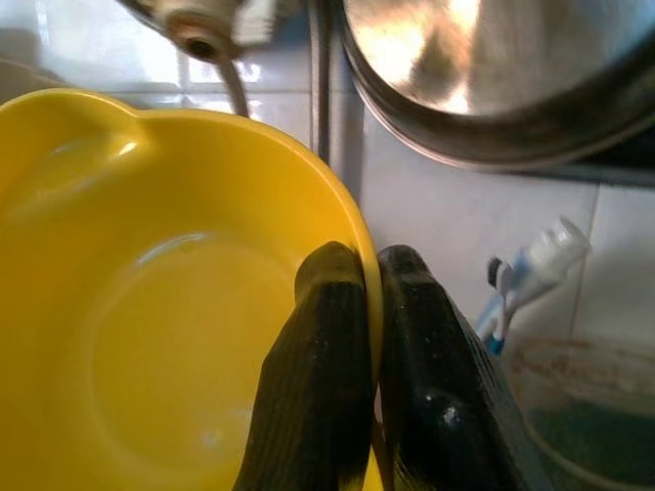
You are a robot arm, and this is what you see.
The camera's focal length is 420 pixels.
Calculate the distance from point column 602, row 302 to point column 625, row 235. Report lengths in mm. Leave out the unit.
56

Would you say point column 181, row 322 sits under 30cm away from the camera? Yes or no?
yes

